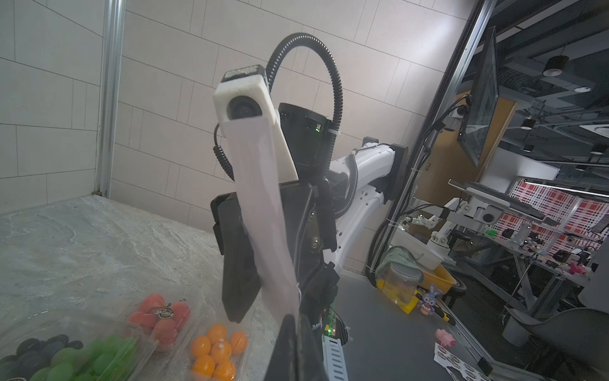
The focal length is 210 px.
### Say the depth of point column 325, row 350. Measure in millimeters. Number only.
420

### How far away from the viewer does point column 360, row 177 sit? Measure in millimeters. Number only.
346

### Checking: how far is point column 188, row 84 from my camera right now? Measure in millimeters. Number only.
662

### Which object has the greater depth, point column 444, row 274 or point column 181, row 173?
point column 444, row 274

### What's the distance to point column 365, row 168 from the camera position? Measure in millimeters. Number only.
352

